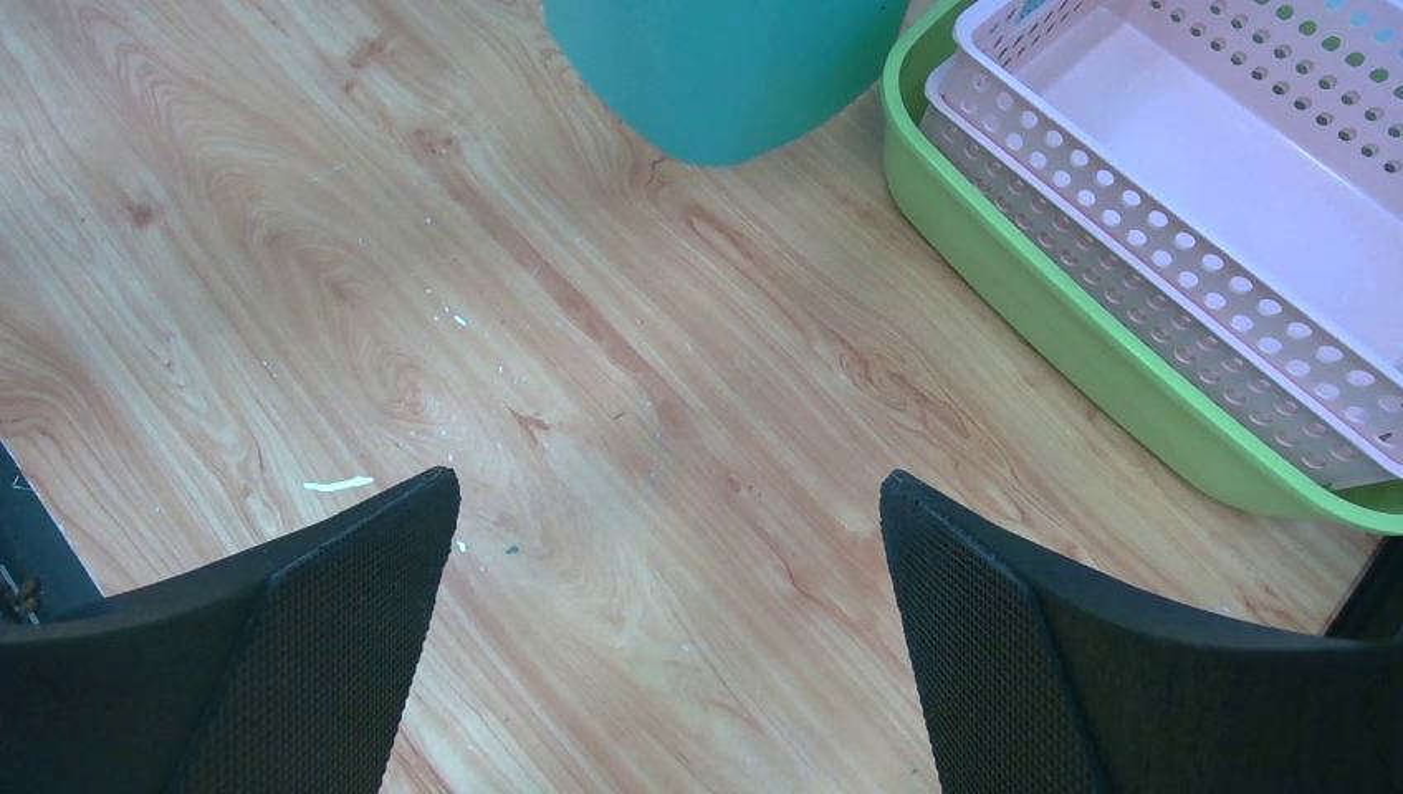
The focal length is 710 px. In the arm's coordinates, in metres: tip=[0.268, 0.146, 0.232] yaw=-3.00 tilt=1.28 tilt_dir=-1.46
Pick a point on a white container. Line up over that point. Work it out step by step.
White container: pixel (1273, 409)
Going straight down, the gripper lands at: (642, 610)
Error right in the picture ≈ 0.292 m
Error up in the picture ≈ 0.085 m
Picture right, in the arm's axes = (cos(yaw), sin(yaw)) = (cos(-3.00), sin(-3.00)) = (-0.990, -0.141)
Picture up, in the arm's axes = (-sin(yaw), cos(yaw)) = (0.141, -0.990)
Move = error right × picture right + error up × picture up = 0.292 × (-0.990, -0.141) + 0.085 × (0.141, -0.990) = (-0.277, -0.125) m
Target = tip + move = (0.268, 0.146) + (-0.277, -0.125) = (-0.009, 0.021) m
Length of the move = √((-0.277)² + (-0.125)²) = 0.304 m
Lined up already (within 0.02 m)? 0.304 ≥ 0.02, so no
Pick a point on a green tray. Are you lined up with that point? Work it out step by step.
Green tray: pixel (1142, 392)
Going straight down, the gripper lands at: (642, 610)
Error right in the picture ≈ 0.243 m
Error up in the picture ≈ 0.100 m
Picture right, in the arm's axes = (cos(yaw), sin(yaw)) = (cos(-3.00), sin(-3.00)) = (-0.990, -0.141)
Picture up, in the arm's axes = (-sin(yaw), cos(yaw)) = (0.141, -0.990)
Move = error right × picture right + error up × picture up = 0.243 × (-0.990, -0.141) + 0.100 × (0.141, -0.990) = (-0.226, -0.133) m
Target = tip + move = (0.268, 0.146) + (-0.226, -0.133) = (0.042, 0.013) m
Length of the move = √((-0.226)² + (-0.133)²) = 0.262 m
Lined up (within 0.02 m)? 0.262 ≥ 0.02, so no
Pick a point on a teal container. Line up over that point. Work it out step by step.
Teal container: pixel (723, 75)
Going straight down, the gripper lands at: (642, 610)
Error right in the picture ≈ 0.034 m
Error up in the picture ≈ 0.271 m
Picture right, in the arm's axes = (cos(yaw), sin(yaw)) = (cos(-3.00), sin(-3.00)) = (-0.990, -0.141)
Picture up, in the arm's axes = (-sin(yaw), cos(yaw)) = (0.141, -0.990)
Move = error right × picture right + error up × picture up = 0.034 × (-0.990, -0.141) + 0.271 × (0.141, -0.990) = (0.005, -0.273) m
Target = tip + move = (0.268, 0.146) + (0.005, -0.273) = (0.273, -0.127) m
Length of the move = √(0.005² + (-0.273)²) = 0.273 m
Lined up already (within 0.02 m)? 0.273 ≥ 0.02, so no
